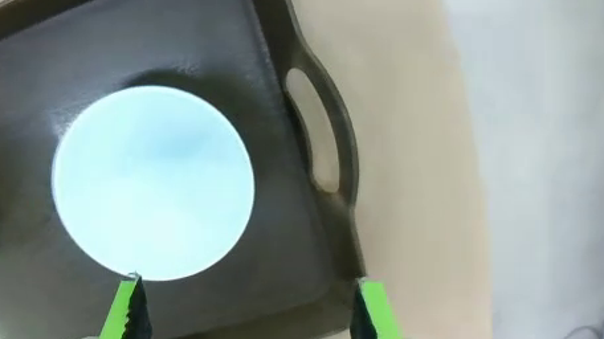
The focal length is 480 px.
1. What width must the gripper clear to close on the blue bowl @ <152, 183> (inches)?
4.5
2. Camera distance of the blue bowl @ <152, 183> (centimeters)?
27.3
